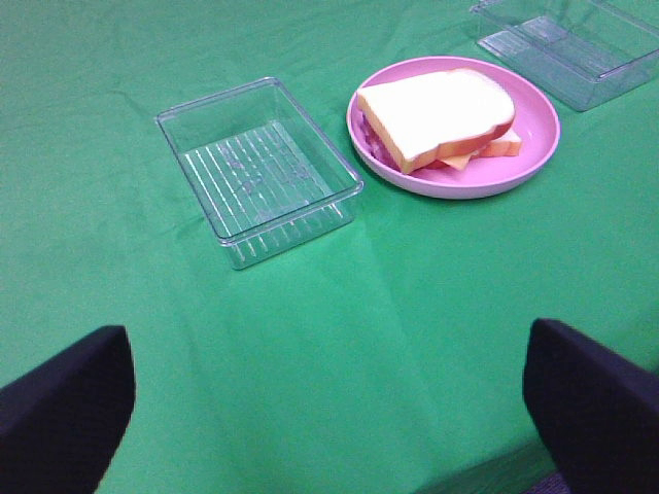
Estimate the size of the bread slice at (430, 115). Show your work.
Physical size ≈ 14.1 cm
Edges: (375, 133), (506, 92)
Size in the image = sqrt((506 - 375)^2 + (133 - 92)^2) = 137 px
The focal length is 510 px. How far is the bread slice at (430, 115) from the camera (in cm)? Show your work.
Distance = focal length * physical size / size in the image = 510 * 14.1 / 137 = 52.5 cm
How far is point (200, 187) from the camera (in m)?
0.506
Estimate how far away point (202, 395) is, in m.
0.369
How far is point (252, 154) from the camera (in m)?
0.535
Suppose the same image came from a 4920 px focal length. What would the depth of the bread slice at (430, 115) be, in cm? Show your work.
Distance = focal length * physical size / size in the image = 4920 * 14.1 / 137 = 506.4 cm
